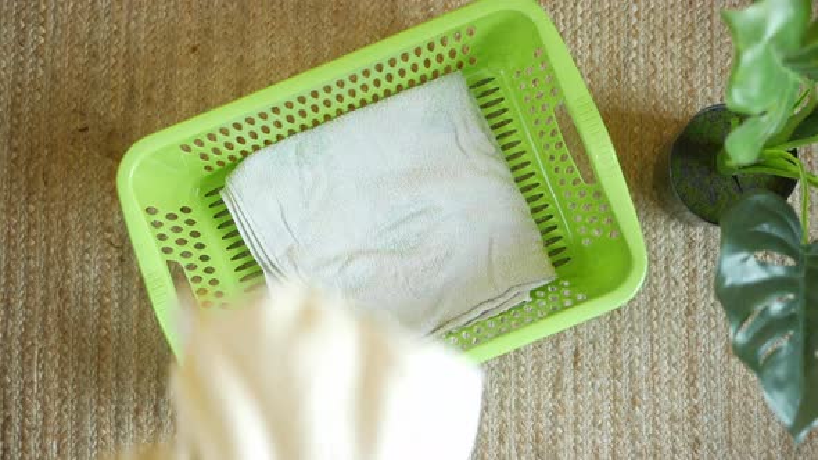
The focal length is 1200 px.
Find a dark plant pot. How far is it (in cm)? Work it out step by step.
Pixel: (702, 173)
Opposite edges: (662, 155), (786, 197)
Size in pixels = √((786 − 662)² + (197 − 155)²) = 131 px
Real size ≈ 12.5 cm
Distance from the camera = focal length × real size / size in pixels = 1200 × 12.5 / 131 = 114.5 cm
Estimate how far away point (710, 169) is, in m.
1.14
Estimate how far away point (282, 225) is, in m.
1.15
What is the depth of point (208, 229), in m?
1.16
